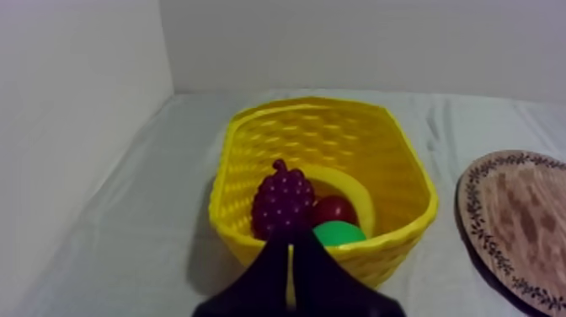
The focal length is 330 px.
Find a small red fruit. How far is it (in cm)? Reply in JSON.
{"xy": [336, 210], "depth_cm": 32.8}
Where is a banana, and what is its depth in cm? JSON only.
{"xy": [358, 190], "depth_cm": 38.0}
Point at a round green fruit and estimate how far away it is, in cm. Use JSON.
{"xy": [340, 233], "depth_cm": 28.1}
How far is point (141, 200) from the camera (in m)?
0.45
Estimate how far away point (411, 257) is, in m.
0.32
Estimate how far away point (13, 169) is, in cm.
30.5
